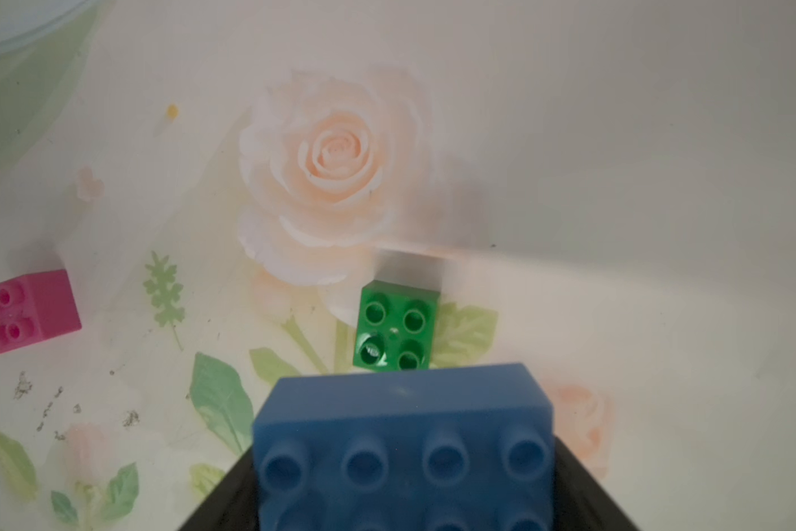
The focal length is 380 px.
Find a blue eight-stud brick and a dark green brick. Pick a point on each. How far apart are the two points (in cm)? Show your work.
Blue eight-stud brick: at (403, 426), depth ≈ 8.2 cm
Dark green brick: at (395, 325), depth ≈ 16.1 cm
Gap in the image plane ≈ 0.5 cm
Depth gap = 16.1 − 8.2 = 7.9 cm
Straight-line distance = √(gap in the image plane² + depth gap²) = √(0.5² + 7.9²) = 7.9 cm
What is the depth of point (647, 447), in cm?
16.2
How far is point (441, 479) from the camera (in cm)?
7.8
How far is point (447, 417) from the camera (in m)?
0.08
